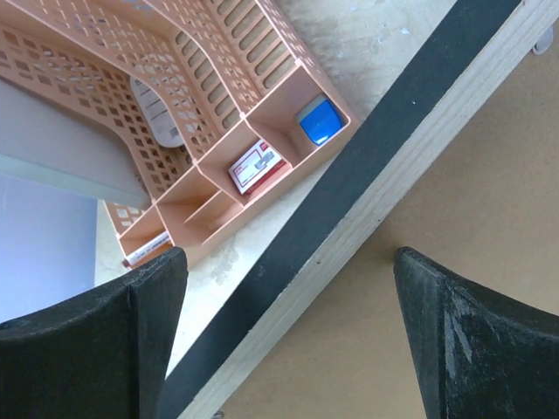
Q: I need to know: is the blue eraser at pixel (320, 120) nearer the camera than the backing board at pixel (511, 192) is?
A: No.
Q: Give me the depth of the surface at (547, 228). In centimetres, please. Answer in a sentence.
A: The surface at (547, 228) appears at a camera distance of 17.3cm.
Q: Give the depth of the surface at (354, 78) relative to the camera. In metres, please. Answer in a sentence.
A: The z-distance from the camera to the surface at (354, 78) is 0.435m.
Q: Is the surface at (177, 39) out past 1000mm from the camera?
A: No.
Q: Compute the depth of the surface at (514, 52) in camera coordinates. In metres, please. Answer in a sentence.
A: Along the camera's viewing axis, the surface at (514, 52) is 0.106m out.
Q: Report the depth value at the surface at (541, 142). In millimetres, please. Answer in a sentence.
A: The surface at (541, 142) has a depth from the camera of 144mm.
